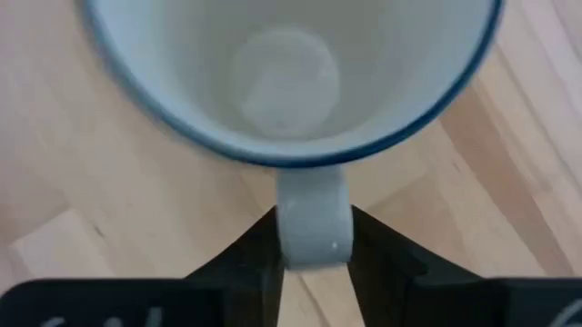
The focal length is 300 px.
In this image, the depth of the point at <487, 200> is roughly 0.169 metres.
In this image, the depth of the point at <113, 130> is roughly 0.165 metres.
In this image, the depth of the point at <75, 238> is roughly 0.167 metres.
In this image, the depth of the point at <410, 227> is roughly 0.169 metres.
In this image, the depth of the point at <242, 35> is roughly 0.158 metres.
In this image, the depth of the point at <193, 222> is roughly 0.168 metres.
